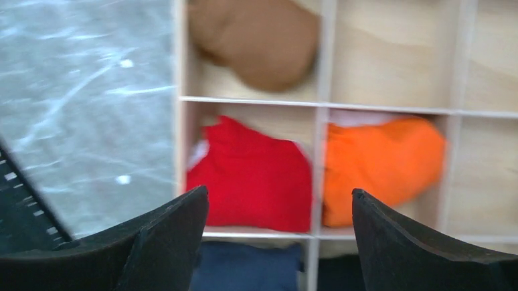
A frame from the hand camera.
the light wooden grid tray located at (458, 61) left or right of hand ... right
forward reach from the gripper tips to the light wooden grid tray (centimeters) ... 16.6
